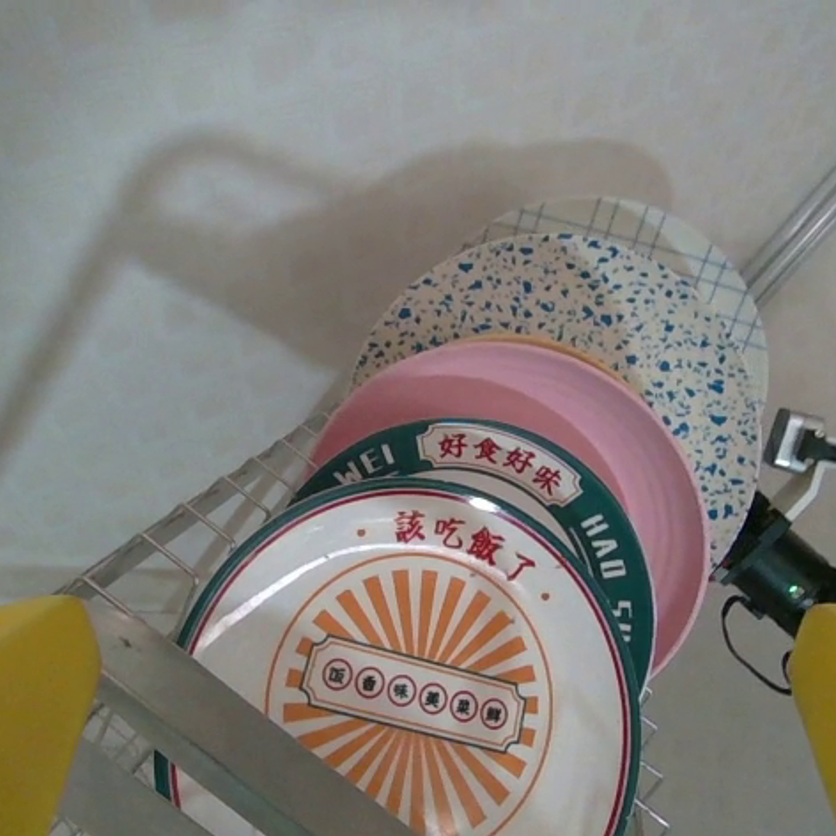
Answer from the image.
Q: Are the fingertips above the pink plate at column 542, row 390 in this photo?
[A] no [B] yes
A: A
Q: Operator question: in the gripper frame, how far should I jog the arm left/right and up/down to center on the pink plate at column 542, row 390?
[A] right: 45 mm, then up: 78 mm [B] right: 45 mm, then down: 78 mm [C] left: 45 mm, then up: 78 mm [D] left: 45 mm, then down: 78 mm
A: B
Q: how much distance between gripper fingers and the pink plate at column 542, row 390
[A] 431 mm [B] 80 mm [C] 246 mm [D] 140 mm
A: C
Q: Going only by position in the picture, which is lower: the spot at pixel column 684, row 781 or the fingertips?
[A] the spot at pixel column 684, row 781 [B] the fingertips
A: A
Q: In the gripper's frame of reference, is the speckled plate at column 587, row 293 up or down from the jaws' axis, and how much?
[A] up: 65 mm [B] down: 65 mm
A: B
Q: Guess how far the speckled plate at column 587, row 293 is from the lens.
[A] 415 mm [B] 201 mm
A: A
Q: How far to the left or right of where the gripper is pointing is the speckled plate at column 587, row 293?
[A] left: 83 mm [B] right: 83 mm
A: B
